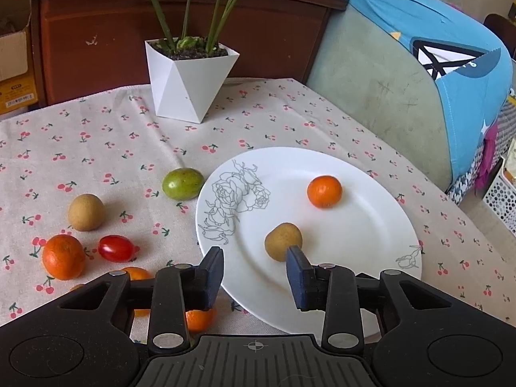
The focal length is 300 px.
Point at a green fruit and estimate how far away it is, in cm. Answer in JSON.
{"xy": [183, 184], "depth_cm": 23.9}
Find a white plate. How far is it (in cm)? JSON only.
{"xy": [256, 191], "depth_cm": 27.3}
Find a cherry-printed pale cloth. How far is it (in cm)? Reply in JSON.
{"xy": [7, 182], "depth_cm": 20.6}
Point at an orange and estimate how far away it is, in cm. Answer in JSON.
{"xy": [63, 254], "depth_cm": 15.8}
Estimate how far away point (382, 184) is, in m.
0.331
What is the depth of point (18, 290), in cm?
14.7
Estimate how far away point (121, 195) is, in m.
0.238
